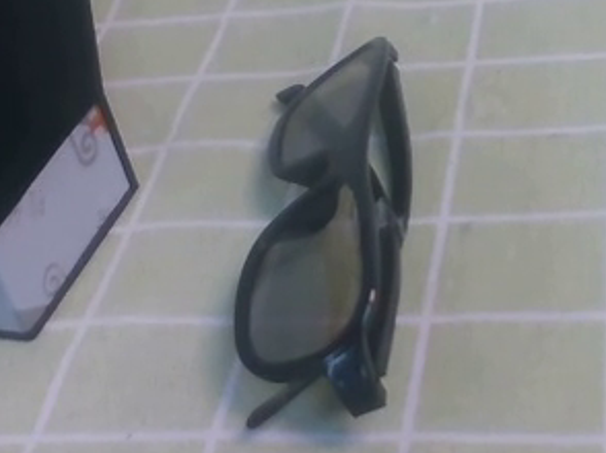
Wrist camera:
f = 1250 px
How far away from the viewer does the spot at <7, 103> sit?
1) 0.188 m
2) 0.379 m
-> 2
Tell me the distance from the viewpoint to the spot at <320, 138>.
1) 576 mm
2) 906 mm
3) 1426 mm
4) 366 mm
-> 4
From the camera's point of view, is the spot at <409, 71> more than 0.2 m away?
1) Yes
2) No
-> 1
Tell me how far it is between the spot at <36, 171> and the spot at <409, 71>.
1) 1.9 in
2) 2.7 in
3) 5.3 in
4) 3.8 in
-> 3
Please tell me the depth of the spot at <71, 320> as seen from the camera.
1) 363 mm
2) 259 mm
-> 1
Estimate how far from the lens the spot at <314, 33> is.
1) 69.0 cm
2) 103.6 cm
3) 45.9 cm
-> 3
